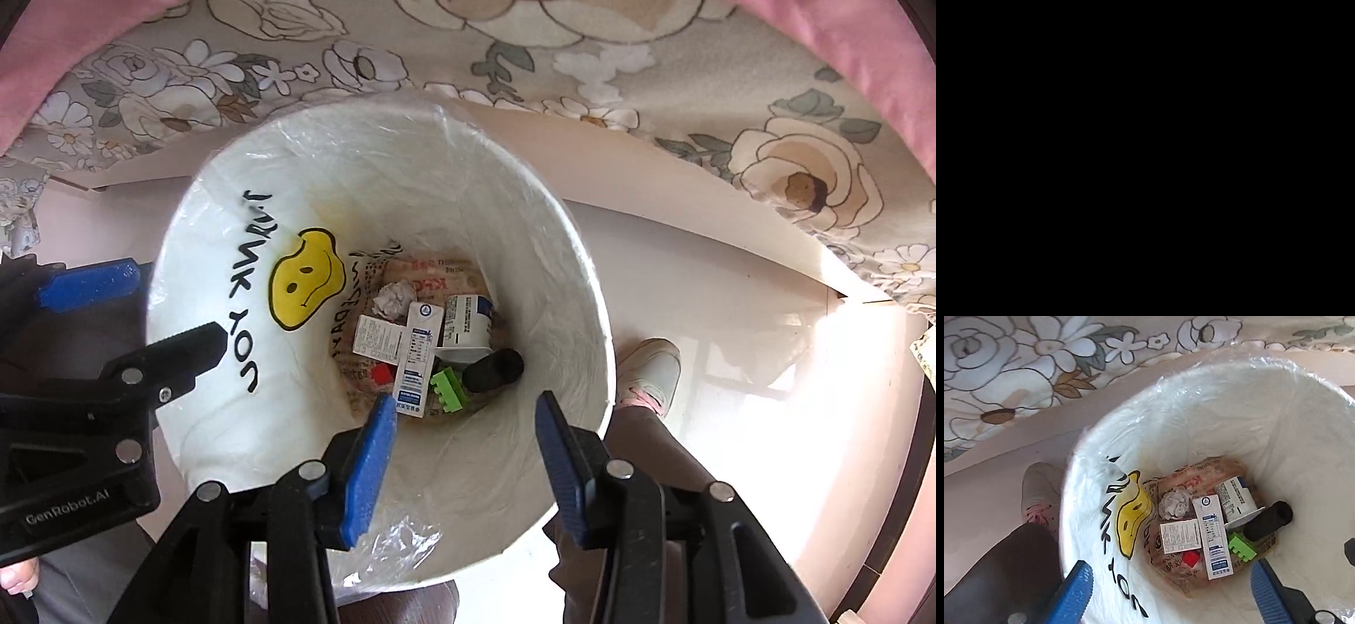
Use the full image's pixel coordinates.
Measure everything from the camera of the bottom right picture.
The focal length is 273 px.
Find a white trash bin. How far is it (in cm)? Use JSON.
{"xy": [1326, 449], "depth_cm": 21.5}
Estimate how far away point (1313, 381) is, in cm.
15.3
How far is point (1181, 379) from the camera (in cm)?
15.1
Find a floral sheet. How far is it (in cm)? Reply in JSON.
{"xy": [992, 369], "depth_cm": 10.5}
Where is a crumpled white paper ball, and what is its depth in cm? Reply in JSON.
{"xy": [1174, 503], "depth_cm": 38.7}
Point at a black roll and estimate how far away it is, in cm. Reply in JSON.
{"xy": [1268, 520], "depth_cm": 35.7}
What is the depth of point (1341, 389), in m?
0.151
